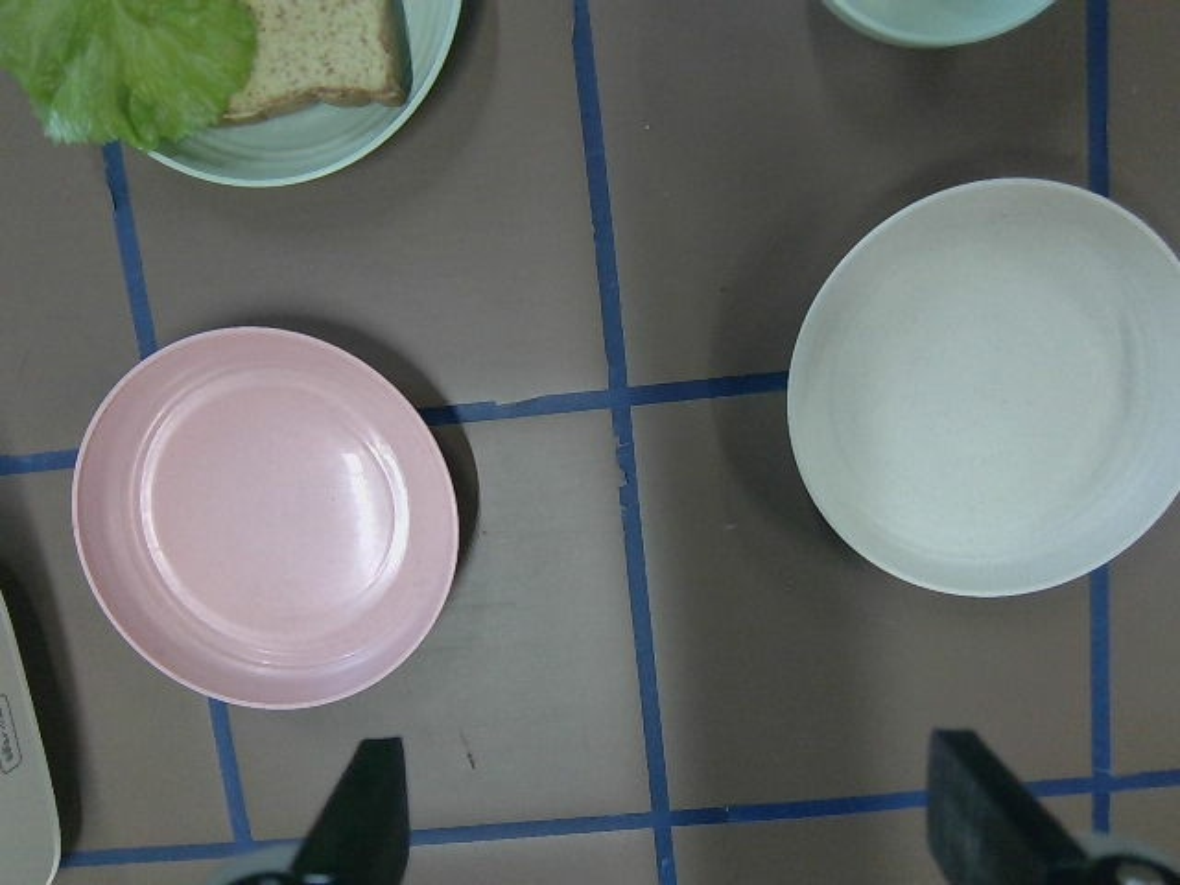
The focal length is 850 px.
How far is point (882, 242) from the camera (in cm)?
40.5
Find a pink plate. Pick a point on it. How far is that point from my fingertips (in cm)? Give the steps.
Where the fingertips would meet: at (661, 751), depth ≈ 16.0 cm
Pink plate: at (268, 524), depth ≈ 46.3 cm
Ahead = object depth - fingertip depth = 46.3 - 16.0 = 30.3 cm
Right of the fingertips ≈ -19.1 cm
Down from the fingertips ≈ -1.3 cm
Distance = √(ahead² + right² + down²) = √(30.3² + (-19.1)² + (-1.3)²) = 35.8 cm
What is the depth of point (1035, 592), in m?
0.453
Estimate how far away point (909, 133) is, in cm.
41.7
